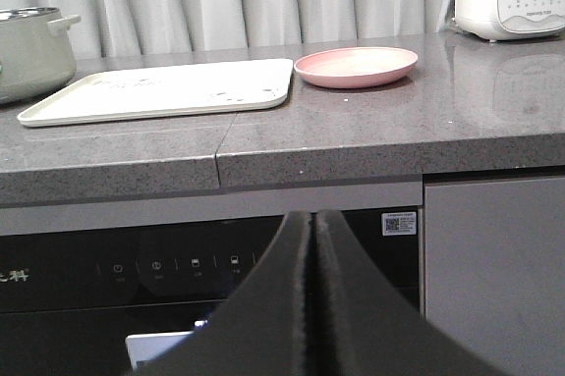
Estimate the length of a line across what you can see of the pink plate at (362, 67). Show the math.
Physical size ~ 18.8 cm
Endpoints: (295, 67), (412, 67)
Size in pixels = 412 - 295 = 117 px
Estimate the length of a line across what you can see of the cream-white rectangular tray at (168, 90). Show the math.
Physical size ~ 37.4 cm
Endpoints: (40, 101), (289, 81)
Size in pixels = sqrt((289 - 40)**2 + (101 - 81)**2) = 250 px
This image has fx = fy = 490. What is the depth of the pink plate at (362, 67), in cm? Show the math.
Depth = focal length * physical size / size in pixels = 490 * 18.8 / 117 = 78.7 cm
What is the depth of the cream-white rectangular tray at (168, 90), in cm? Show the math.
Depth = focal length * physical size / size in pixels = 490 * 37.4 / 250 = 73.3 cm
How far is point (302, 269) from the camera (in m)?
0.089
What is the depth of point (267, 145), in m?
0.546
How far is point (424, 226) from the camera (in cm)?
57.7
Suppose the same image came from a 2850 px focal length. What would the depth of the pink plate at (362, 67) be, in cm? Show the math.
Depth = focal length * physical size / size in pixels = 2850 * 18.8 / 117 = 457.9 cm
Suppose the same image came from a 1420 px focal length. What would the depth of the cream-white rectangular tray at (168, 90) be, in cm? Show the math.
Depth = focal length * physical size / size in pixels = 1420 * 37.4 / 250 = 212.4 cm
